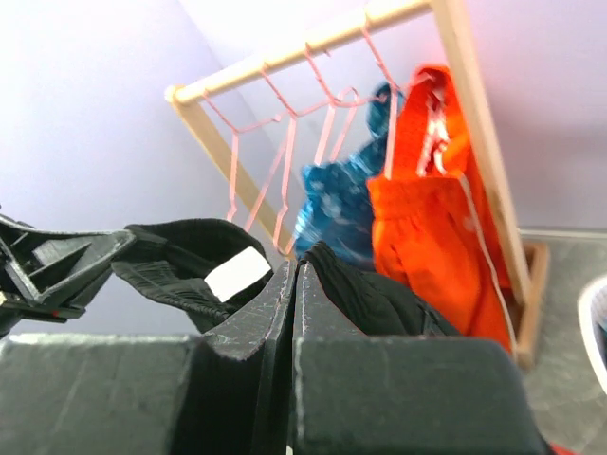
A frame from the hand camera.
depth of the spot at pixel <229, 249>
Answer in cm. It's roughly 36.3 cm from the lens.
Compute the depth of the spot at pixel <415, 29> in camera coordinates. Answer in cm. About 58.9 cm from the camera.
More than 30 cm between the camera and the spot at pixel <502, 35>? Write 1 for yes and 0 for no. 1
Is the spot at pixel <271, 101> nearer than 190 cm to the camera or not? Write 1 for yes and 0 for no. 1
